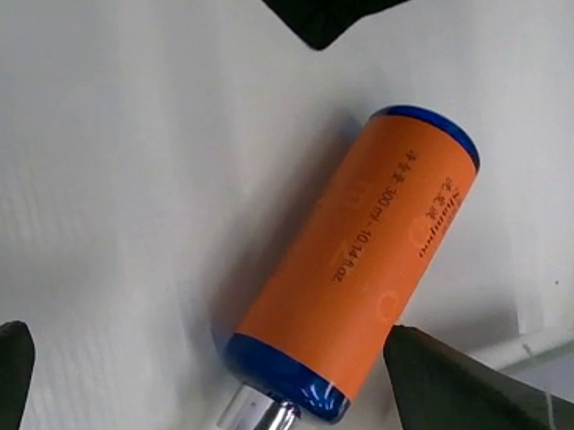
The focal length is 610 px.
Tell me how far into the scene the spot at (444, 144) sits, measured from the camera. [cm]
26.5 centimetres
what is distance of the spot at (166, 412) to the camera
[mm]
247 millimetres
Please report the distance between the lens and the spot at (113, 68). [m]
0.234 metres
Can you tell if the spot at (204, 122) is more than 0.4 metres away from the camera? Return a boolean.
false
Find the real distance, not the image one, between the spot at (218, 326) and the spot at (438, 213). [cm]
10.4 centimetres
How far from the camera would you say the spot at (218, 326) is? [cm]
26.2 centimetres
